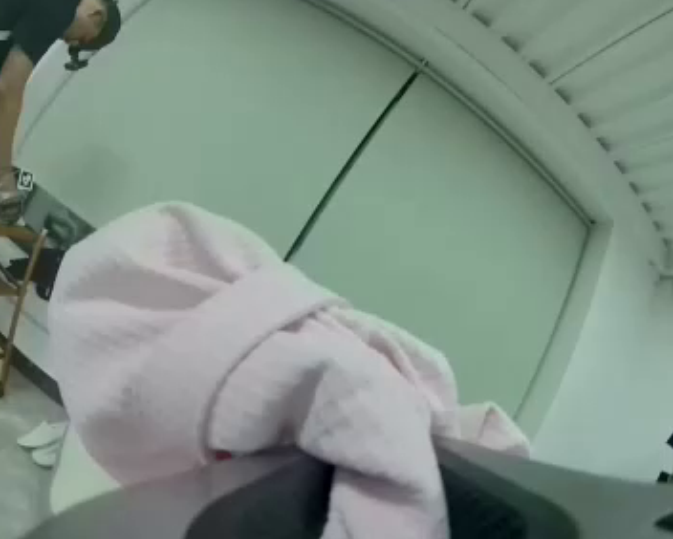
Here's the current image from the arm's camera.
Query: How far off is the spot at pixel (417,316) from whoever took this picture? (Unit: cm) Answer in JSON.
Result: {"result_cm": 146}
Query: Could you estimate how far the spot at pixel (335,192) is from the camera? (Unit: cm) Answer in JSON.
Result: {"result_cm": 143}
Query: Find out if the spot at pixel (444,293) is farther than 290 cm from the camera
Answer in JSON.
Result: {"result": false}
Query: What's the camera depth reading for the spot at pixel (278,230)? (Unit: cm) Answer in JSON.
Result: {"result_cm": 137}
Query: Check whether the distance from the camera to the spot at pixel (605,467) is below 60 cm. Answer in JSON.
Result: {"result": false}
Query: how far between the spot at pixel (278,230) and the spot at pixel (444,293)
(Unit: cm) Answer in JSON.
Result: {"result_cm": 93}
